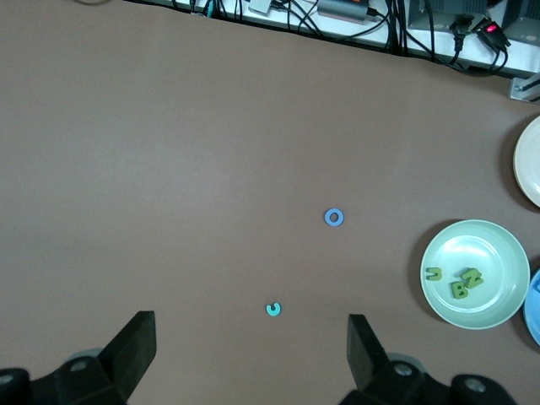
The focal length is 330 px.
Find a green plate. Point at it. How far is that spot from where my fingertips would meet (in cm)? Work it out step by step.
Where the fingertips would meet: pixel (252, 329), depth ≈ 16.4 cm
Green plate: pixel (477, 288), depth ≈ 60.8 cm
Ahead = object depth − fingertip depth = 60.8 − 16.4 = 44.4 cm
Right of the fingertips ≈ 39.3 cm
Down from the fingertips ≈ 9.3 cm
Total distance = √(ahead² + right² + down²) = √(44.4² + 39.3² + 9.3²) = 60.0 cm
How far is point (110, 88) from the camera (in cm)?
62.6
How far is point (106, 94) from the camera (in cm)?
62.6
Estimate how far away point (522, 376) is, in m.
0.607
